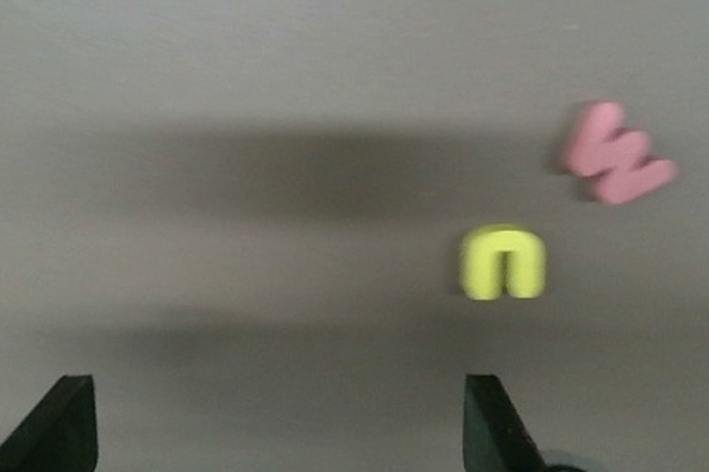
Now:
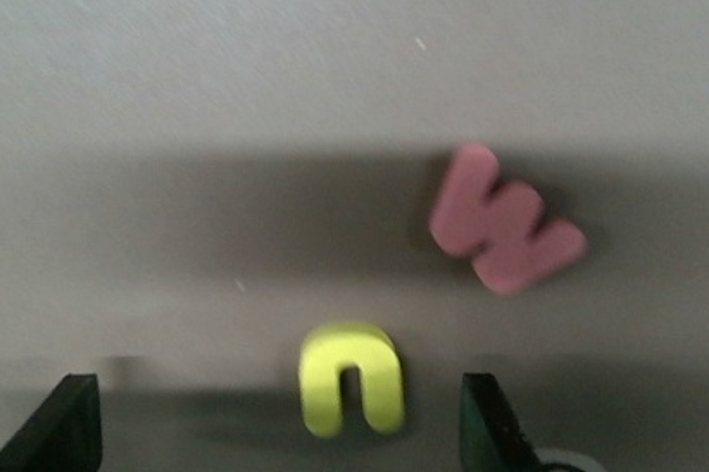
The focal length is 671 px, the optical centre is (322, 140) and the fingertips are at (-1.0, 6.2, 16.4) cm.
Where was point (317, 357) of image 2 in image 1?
[477, 248]
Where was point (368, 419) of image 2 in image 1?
[519, 287]
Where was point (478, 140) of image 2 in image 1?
[608, 97]
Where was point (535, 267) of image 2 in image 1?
[640, 187]
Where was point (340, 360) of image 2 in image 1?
[498, 249]
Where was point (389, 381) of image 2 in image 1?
[536, 261]
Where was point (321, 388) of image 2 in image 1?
[481, 268]
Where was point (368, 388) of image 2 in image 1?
[520, 266]
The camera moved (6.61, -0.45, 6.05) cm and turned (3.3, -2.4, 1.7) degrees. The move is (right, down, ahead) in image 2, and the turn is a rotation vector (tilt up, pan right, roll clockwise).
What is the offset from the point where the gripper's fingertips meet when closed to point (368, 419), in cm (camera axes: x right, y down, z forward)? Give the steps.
Same point in image 1: (519, 287)
Lens distortion: small
With the camera's turn undone = (519, 287) rotated by (-3.3, 2.4, -1.7) degrees = (558, 324)
Shift in x = 558 − 368 = 190 px
Pixels from centre = 558 − 322 = 236 px
Depth = (focal length × move right − pixels from centre × move ahead) ÷ shift = (671 × 6.61 − 236 × 6.05) ÷ 190 = (4435.31 − 1427.8) ÷ 190 = 3007.51 ÷ 190 = 15.8 cm
Right of the camera = (x − centre x) × depth ÷ focal length = (368 − 322) × 15.8 ÷ 671 = 1.1 cm
Down from the camera = (y − centre y) × depth ÷ focal length = (419 − 140) × 15.8 ÷ 671 = 6.6 cm
From the fingertips = (right, down, depth) − fingertips = (1.1, 6.6, 15.8) − (-1.0, 6.2, 16.4) = (2.1, 0.4, -0.6) cm
Between the fingers? maybe
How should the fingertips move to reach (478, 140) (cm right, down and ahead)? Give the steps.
Same point in image 1: (608, 97)
Lens distortion: small
With the camera's turn undone = (608, 97) rotated by (-3.3, 2.4, -1.7) degrees = (640, 126)
Shift in x = 640 − 478 = 162 px
Pixels from centre = 640 − 322 = 318 px
Depth = (focal length × move right − pixels from centre × move ahead) ÷ shift = (671 × 6.61 − 318 × 6.05) ÷ 162 = (4435.31 − 1923.9) ÷ 162 = 2511.41 ÷ 162 = 15.5 cm
Right of the camera = (x − centre x) × depth ÷ focal length = (478 − 322) × 15.5 ÷ 671 = 3.6 cm
Down from the camera = (y − centre y) × depth ÷ focal length = (140 − 140) × 15.5 ÷ 671 = 0.0 cm
From the fingertips = (right, down, depth) − fingertips = (3.6, 0.0, 15.5) − (-1.0, 6.2, 16.4) = (4.6, -6.2, -0.9) cm
Between the fingers? no
